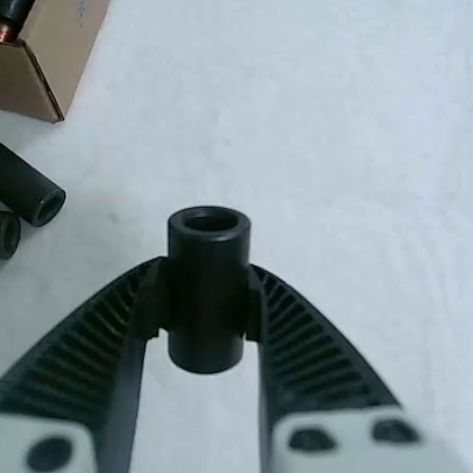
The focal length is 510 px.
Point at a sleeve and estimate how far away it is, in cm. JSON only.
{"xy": [209, 261], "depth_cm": 12.0}
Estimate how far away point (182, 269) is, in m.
0.122
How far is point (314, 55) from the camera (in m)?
0.236
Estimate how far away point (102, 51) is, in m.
0.234
